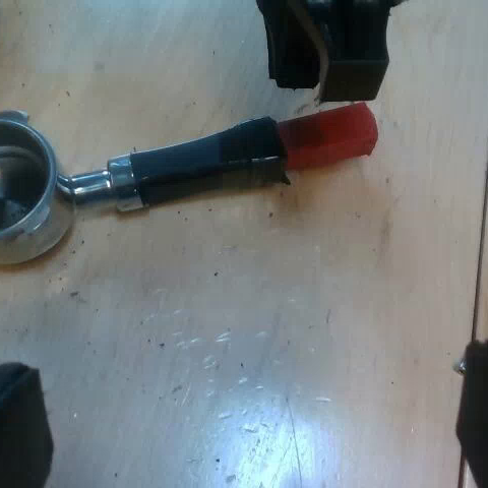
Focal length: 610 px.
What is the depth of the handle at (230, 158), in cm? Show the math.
Real size: about 7.0 cm
Edges: (134, 178), (284, 148)
Size in the image = sqrt((284 - 134)^2 + (178 - 148)^2) = 153 px
Distance from the camera = focal length * real size / size in the image = 610 * 7.0 / 153 = 27.9 cm
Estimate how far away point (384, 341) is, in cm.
27.8
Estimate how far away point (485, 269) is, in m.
0.293
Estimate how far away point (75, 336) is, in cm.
27.5
